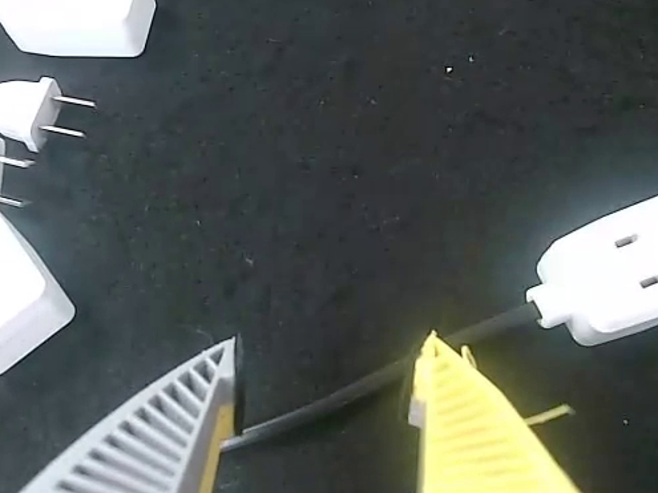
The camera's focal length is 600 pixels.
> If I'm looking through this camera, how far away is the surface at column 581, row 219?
7.4 in
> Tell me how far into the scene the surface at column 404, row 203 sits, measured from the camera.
7.6 in
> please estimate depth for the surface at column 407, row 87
8.4 in
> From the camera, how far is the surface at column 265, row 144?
8.1 in
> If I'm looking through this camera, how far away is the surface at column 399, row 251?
7.3 in
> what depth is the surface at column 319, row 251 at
7.4 in
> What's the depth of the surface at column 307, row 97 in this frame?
8.4 in
